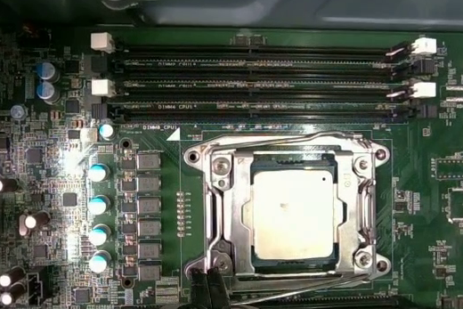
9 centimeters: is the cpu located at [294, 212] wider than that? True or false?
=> false
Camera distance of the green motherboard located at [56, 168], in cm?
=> 16.9 centimeters
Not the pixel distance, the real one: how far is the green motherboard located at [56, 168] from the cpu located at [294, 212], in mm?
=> 115 millimeters
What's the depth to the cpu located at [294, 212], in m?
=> 0.168 meters
